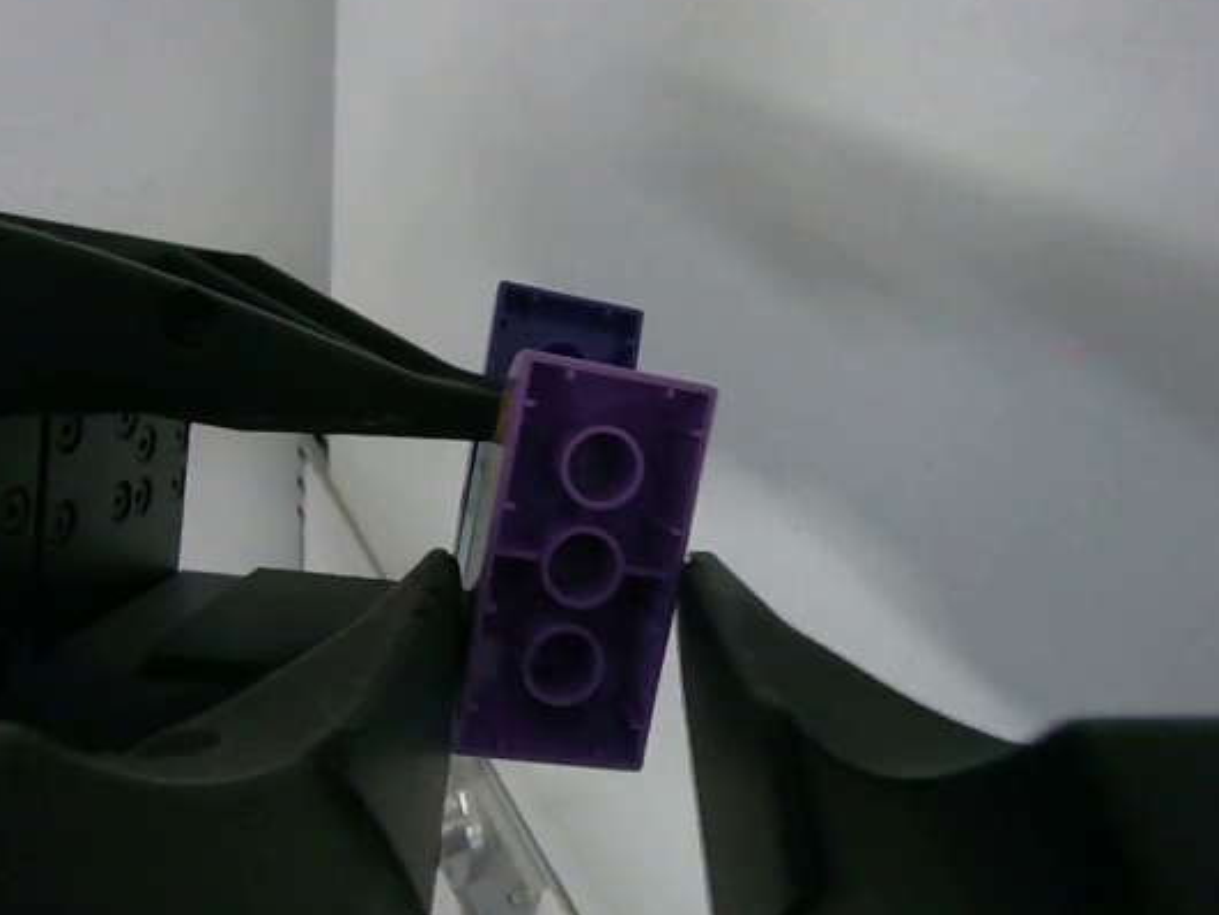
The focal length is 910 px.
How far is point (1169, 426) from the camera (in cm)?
16.3
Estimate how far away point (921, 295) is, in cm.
20.6
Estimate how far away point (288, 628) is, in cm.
14.8
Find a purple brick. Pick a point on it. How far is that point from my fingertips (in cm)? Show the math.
Where the fingertips would meet: pixel (569, 573), depth ≈ 14.9 cm
Purple brick: pixel (573, 562), depth ≈ 13.7 cm
Ahead = object depth - fingertip depth = 13.7 - 14.9 = -1.2 cm
Right of the fingertips ≈ 0.1 cm
Down from the fingertips ≈ -0.3 cm
Straight-line distance = sqrt(ahead^2 + right^2 + down^2) = sqrt((-1.2)^2 + 0.1^2 + (-0.3)^2) = 1.2 cm
